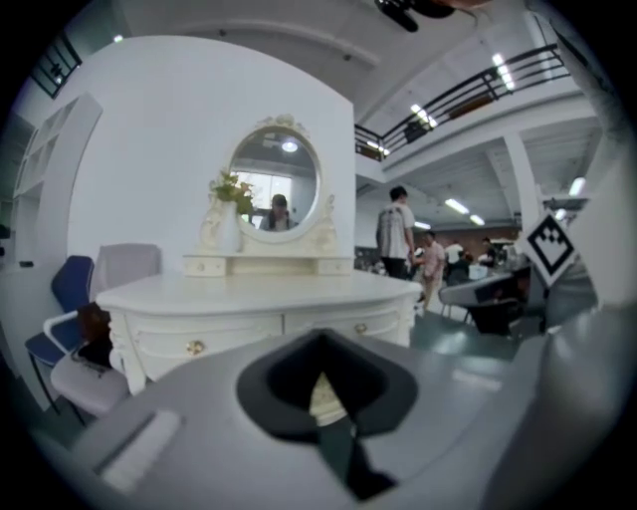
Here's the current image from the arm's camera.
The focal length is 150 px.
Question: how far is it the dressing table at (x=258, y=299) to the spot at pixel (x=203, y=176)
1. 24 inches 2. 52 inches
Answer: 1

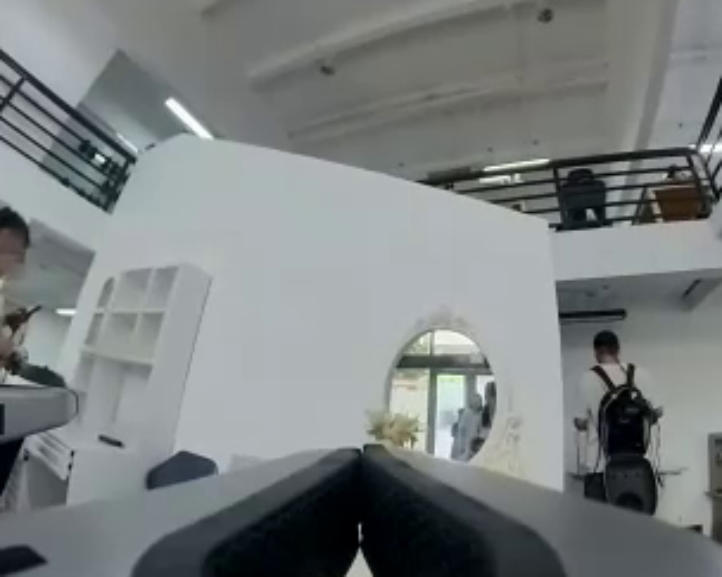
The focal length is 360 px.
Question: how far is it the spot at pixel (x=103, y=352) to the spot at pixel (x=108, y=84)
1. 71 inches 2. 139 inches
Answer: 2

